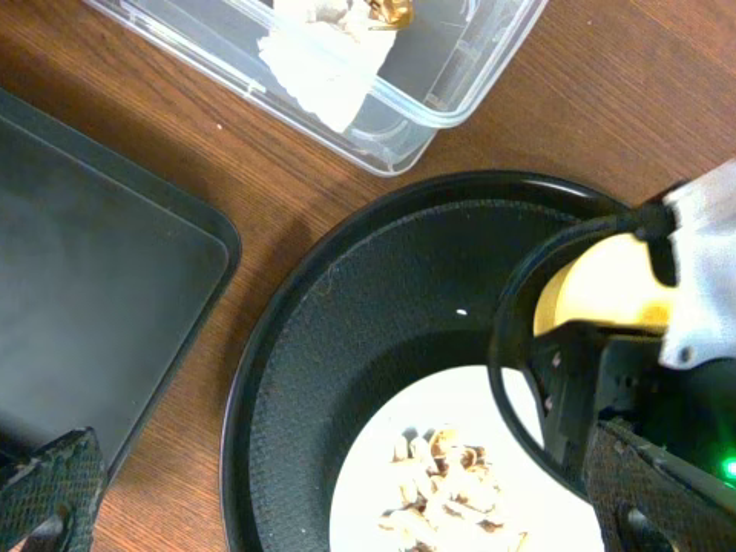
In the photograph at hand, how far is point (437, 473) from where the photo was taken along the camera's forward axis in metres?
0.31

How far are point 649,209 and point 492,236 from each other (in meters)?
0.13

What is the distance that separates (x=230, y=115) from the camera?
31.8 cm

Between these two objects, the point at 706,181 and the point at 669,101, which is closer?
the point at 706,181

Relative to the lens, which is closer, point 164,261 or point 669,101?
point 164,261

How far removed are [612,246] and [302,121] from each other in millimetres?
199

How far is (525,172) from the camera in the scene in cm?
33.8

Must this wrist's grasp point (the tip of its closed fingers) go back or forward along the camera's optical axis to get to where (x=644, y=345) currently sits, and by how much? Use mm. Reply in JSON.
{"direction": "forward", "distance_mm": 101}

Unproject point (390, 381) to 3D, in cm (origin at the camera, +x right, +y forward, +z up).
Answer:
(1.4, 32.1, -6.7)

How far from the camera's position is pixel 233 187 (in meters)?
0.32

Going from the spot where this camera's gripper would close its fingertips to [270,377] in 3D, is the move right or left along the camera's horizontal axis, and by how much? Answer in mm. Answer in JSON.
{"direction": "left", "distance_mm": 56}

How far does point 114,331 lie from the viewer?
0.952ft

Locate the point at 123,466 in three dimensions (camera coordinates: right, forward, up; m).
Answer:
(-0.144, 0.286, -0.113)

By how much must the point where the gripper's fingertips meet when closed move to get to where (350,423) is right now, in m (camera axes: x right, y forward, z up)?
(-0.007, 0.218, -0.059)

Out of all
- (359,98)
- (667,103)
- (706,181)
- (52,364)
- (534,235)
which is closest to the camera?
(706,181)

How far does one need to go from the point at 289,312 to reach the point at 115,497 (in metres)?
0.15

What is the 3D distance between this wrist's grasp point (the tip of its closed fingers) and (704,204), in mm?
183

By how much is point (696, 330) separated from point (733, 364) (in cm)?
1.7

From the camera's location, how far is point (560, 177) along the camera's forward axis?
0.36 meters

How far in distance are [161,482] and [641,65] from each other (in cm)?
44.7

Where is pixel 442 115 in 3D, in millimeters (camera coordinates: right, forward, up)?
(34, 232, 74)

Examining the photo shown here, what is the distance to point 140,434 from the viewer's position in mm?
286

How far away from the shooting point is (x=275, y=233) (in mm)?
317

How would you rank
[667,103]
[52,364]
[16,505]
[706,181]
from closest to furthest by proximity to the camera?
[16,505] → [706,181] → [52,364] → [667,103]

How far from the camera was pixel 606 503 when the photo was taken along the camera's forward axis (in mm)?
90

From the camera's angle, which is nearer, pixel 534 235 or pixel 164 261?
pixel 164 261

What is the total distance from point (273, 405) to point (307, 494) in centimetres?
5.9
